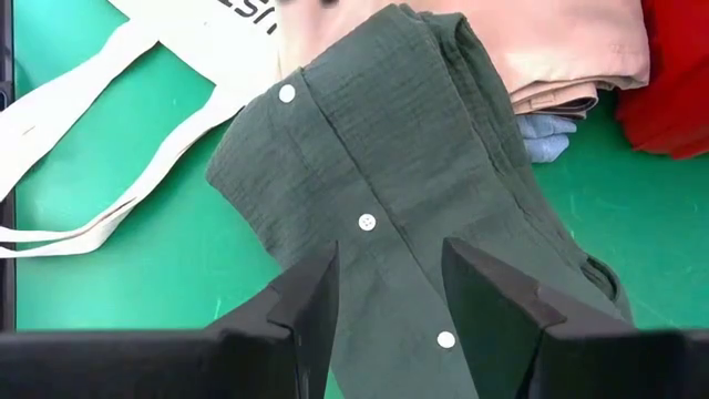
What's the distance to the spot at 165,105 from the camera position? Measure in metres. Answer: 0.342 metres
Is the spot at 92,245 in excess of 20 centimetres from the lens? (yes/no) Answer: Yes
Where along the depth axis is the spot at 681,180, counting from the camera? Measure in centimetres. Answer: 30.9 centimetres
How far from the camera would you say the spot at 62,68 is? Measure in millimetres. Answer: 356 millimetres
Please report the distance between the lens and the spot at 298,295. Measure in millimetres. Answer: 69 millimetres
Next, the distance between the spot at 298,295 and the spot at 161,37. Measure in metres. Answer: 0.383 metres
